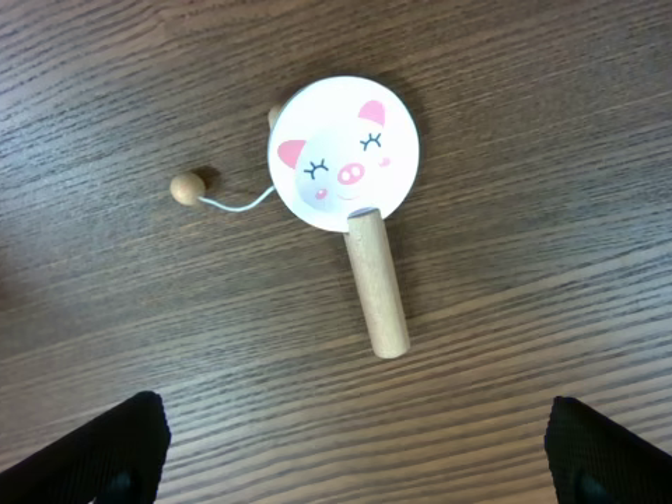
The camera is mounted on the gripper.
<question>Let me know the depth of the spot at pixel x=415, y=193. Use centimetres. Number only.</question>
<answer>16.6</answer>
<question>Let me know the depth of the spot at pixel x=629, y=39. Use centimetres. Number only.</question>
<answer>14.3</answer>
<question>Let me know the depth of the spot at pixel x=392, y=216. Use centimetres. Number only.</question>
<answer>16.9</answer>
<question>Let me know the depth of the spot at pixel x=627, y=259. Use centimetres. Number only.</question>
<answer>16.8</answer>
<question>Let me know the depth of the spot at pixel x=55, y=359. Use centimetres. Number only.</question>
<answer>20.1</answer>
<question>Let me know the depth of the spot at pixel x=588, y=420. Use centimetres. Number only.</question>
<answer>7.8</answer>
